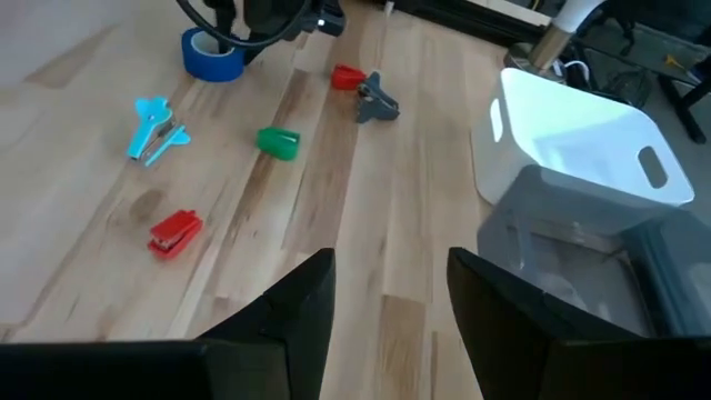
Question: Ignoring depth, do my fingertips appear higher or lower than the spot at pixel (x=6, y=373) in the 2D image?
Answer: higher

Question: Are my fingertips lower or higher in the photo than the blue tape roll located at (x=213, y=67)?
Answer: lower

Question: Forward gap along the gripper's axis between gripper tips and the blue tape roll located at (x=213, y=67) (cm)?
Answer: 28.8cm

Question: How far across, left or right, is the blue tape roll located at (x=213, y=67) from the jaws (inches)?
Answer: 6.3in to the left

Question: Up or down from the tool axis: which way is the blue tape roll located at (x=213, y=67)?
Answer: up

